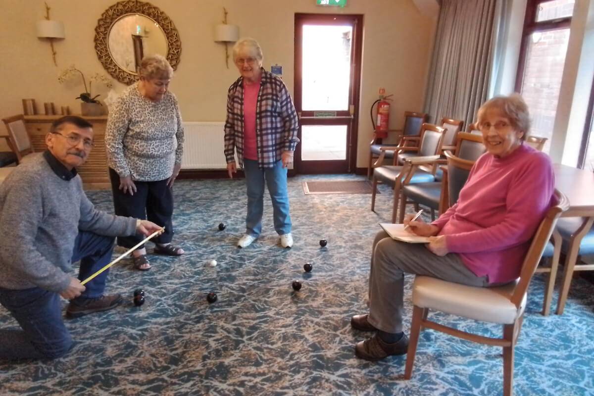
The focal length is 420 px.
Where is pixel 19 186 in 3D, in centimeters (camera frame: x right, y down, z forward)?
(-108, -5, 163)

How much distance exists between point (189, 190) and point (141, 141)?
7.03ft

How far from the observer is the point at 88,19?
4578 mm

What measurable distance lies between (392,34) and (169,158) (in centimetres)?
352

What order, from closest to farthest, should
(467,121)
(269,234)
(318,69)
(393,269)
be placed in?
(393,269) < (269,234) < (467,121) < (318,69)

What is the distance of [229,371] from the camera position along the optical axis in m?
1.86

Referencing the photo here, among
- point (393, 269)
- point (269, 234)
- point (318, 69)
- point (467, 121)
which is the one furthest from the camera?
point (318, 69)

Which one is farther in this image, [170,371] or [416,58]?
[416,58]

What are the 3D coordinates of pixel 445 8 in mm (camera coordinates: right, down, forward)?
(1666, -2133, 4719)

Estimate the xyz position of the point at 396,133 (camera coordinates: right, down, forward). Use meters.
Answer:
(1.27, -0.83, 5.37)

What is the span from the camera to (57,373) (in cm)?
183

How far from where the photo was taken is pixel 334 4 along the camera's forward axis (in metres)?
4.87

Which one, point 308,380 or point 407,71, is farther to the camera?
point 407,71

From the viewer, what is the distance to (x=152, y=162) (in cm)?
265

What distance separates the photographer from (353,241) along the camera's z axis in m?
3.30

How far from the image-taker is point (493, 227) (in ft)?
5.22

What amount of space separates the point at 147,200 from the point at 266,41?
2.83 metres

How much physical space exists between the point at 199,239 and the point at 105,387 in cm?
162

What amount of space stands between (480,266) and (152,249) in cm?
231

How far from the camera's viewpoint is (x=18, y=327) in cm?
216

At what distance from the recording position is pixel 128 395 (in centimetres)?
171

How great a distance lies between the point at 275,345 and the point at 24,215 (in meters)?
1.22

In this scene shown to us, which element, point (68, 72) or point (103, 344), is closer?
point (103, 344)
